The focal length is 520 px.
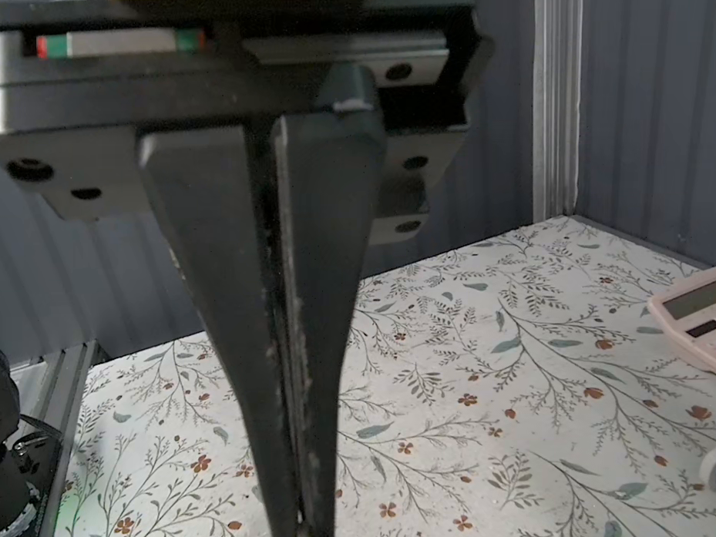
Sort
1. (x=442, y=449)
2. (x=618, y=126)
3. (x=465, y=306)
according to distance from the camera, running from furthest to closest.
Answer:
(x=618, y=126) → (x=465, y=306) → (x=442, y=449)

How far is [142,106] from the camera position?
0.294 feet

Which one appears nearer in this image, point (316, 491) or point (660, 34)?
point (316, 491)

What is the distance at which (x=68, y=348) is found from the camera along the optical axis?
0.685 meters

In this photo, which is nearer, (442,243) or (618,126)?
(618,126)

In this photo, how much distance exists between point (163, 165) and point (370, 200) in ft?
0.122

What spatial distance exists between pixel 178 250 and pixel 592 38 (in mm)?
800

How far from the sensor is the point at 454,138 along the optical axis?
0.125 m

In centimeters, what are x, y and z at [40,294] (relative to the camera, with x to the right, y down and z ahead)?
(-42.4, 3.3, 65.8)

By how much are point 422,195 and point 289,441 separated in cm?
7.8

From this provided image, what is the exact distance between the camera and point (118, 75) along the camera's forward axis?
9.0cm

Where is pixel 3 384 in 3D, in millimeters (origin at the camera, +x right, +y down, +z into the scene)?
(-275, 84, 377)

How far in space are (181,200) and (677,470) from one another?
41.5 cm

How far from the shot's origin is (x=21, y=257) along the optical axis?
637mm

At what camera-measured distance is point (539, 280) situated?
0.653m

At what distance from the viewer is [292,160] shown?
0.301 ft

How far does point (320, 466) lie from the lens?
95 mm

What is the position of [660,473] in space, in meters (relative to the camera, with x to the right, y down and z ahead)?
(0.215, 0.138, 0.382)

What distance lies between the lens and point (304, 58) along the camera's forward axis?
0.327ft

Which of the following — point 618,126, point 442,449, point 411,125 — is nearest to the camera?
point 411,125

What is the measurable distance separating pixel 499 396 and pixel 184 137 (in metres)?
0.438

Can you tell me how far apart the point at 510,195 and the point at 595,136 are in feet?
0.460
